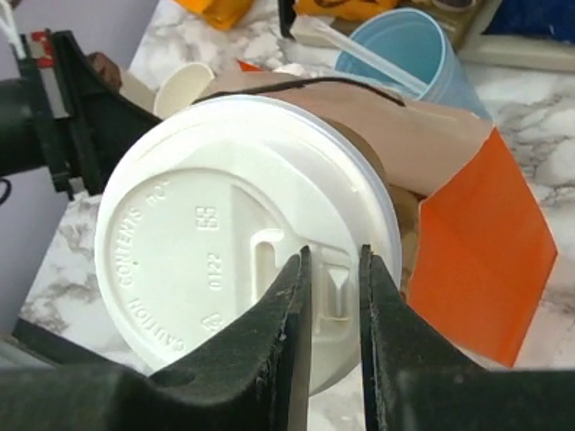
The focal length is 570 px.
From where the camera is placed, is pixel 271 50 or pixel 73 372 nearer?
pixel 73 372

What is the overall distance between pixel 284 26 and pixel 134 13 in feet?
1.186

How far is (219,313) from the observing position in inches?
6.43

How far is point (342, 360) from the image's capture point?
0.151 meters

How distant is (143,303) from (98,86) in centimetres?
23.9

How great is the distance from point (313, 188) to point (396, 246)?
0.098 feet

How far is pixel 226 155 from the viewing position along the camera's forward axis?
0.146 m

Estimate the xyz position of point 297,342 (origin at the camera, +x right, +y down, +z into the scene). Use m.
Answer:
(0.002, 0.022, 0.101)

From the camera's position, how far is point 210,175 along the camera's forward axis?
0.496 ft

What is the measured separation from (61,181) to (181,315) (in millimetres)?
208

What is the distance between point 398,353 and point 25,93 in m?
0.322

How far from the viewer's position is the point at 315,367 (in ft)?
0.502

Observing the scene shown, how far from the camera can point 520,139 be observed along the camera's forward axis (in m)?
0.544

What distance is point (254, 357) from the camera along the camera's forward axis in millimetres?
83

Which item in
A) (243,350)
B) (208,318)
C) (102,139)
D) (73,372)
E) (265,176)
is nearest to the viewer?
(73,372)

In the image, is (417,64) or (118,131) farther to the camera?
(417,64)

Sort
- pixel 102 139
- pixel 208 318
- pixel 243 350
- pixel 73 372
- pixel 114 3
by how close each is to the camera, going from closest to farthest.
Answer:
pixel 73 372
pixel 243 350
pixel 208 318
pixel 102 139
pixel 114 3

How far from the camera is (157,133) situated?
0.159m

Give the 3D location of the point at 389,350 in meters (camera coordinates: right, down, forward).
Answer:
(0.015, 0.020, 0.083)

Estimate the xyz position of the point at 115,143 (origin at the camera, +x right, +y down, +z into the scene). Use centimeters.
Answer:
(-10.8, -4.6, 37.7)

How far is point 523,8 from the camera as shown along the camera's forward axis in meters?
0.530

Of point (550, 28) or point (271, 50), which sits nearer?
point (550, 28)

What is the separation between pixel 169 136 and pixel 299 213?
0.137ft
